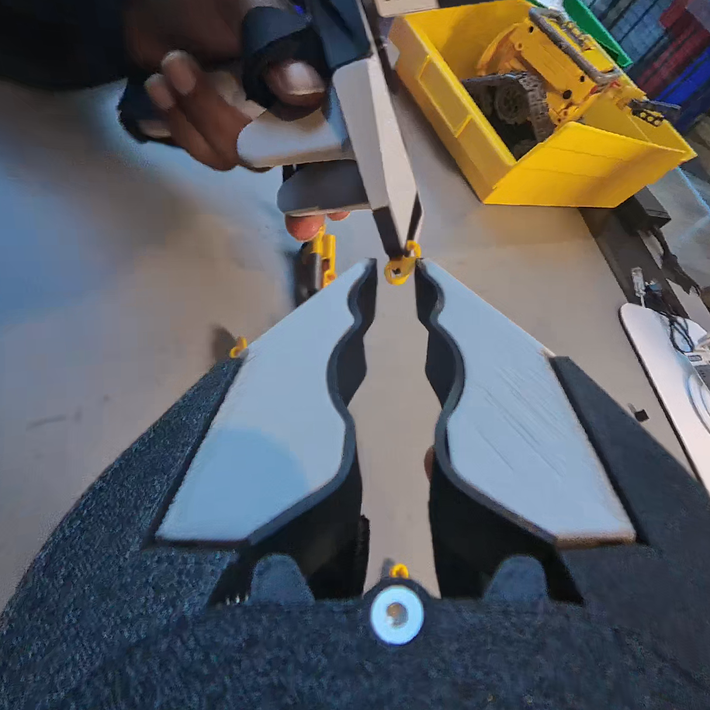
Pixel (x=386, y=322) is at a depth of 28.0cm.
The depth of pixel (x=501, y=123) is 42.7cm.
Measured from the camera, pixel (x=480, y=584) is 21.2cm away.
Relative to the camera, pixel (x=467, y=473) sits at a depth of 7.2cm.
